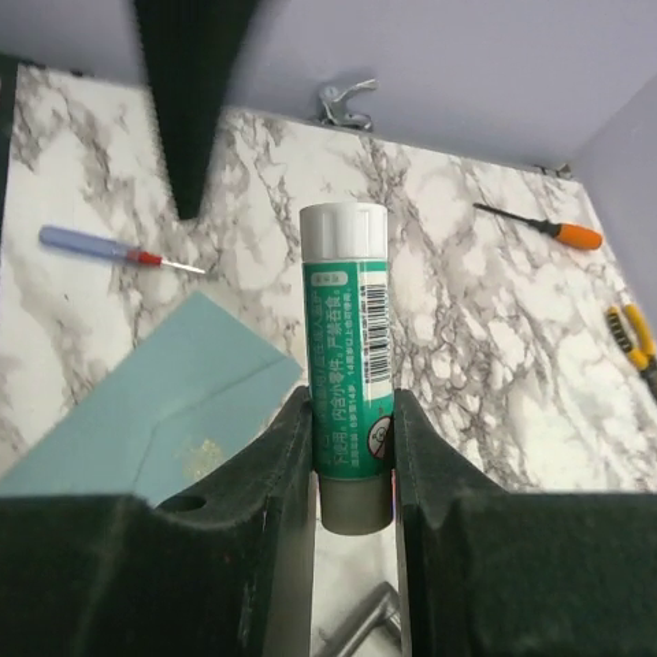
Please check if the glue stick at pixel column 344, row 236's width goes beyond 30 millimetres.
1. No
2. Yes
Answer: 1. No
distance from camera to the glue stick at pixel column 344, row 236?
1. 390 millimetres
2. 60 millimetres
3. 209 millimetres
4. 112 millimetres
Answer: 4. 112 millimetres
How long is the glue stick at pixel column 344, row 236 please?
1. 149 millimetres
2. 71 millimetres
Answer: 2. 71 millimetres
Could you work out the distance between the glue stick at pixel column 344, row 236 and the small blue-handled screwdriver at pixel column 52, row 236?
1. 374 millimetres
2. 1227 millimetres
3. 677 millimetres
Answer: 1. 374 millimetres
